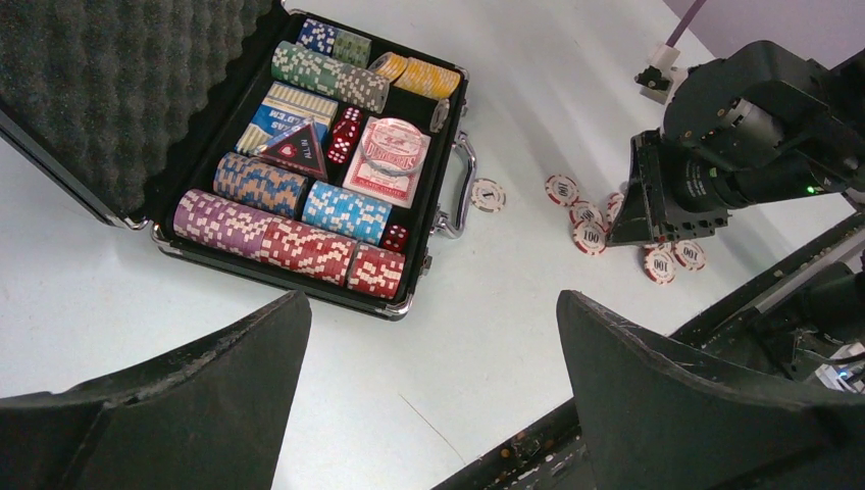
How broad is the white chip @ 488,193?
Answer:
38 mm.
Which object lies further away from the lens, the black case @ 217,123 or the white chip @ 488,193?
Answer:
The white chip.
